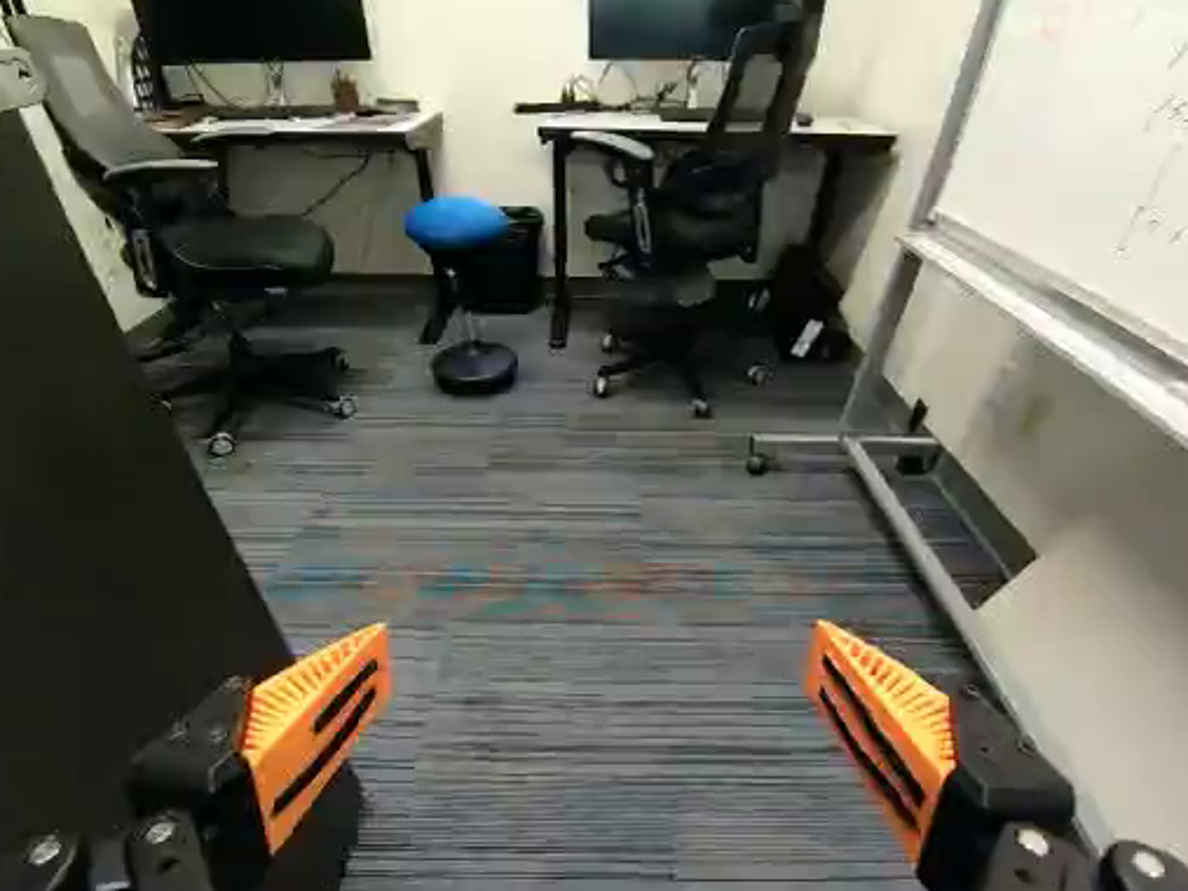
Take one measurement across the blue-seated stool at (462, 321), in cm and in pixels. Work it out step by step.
Real size ≈ 63.0 cm
Opposite edges: (456, 197), (466, 396)
Size in the image = √((466 - 456)² + (396 - 197)²) = 199 px
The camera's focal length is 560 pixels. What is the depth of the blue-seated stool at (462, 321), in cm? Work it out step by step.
Distance = focal length × real size / size in the image = 560 × 63.0 / 199 = 177.3 cm
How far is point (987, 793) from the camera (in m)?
0.111
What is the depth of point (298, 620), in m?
1.276
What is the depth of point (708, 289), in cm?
197.4
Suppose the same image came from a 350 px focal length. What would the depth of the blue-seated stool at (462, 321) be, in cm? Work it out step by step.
Distance = focal length × real size / size in the image = 350 × 63.0 / 199 = 110.8 cm
